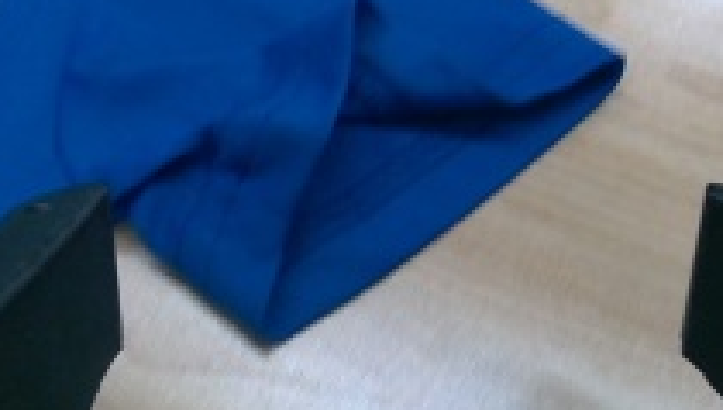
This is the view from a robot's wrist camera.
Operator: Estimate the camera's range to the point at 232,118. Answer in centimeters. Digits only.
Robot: 15.1
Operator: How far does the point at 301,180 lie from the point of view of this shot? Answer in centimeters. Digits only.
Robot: 14.2
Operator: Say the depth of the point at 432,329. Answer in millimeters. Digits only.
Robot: 139
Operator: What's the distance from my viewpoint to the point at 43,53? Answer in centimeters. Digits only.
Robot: 17.0
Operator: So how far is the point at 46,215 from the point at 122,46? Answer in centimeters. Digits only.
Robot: 9.4
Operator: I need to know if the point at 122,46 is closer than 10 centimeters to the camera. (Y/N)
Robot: N
